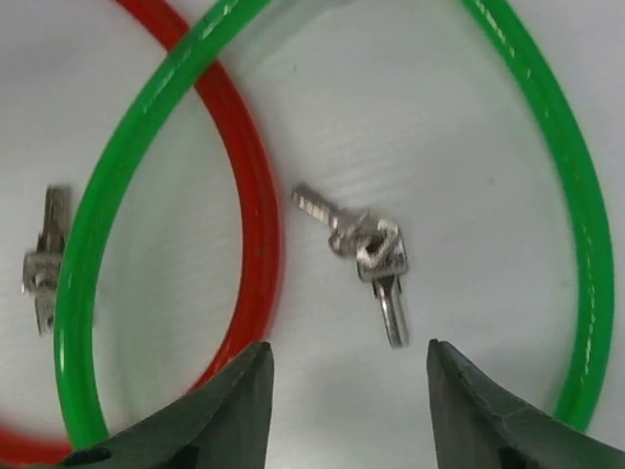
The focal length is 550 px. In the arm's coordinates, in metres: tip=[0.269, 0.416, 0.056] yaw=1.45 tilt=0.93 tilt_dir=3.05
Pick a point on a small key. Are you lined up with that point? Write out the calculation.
Small key: pixel (384, 274)
Spot straight below the gripper: (358, 342)
Offset right in the image ~ 0.009 m
Offset up in the image ~ 0.023 m
Image right, in the arm's axes = (cos(yaw), sin(yaw)) = (cos(1.45), sin(1.45)) = (0.121, 0.993)
Image up, in the arm's axes = (-sin(yaw), cos(yaw)) = (-0.993, 0.121)
Move = offset right * image right + offset up * image up = 0.009 * (0.121, 0.993) + 0.023 * (-0.993, 0.121) = (-0.022, 0.012) m
Target = tip + move = (0.269, 0.416) + (-0.022, 0.012) = (0.247, 0.428) m
Length of the move = sqrt((-0.022)**2 + 0.012**2) = 0.025 m
Lined up (within 0.02 m)? 0.025 >= 0.02, so no
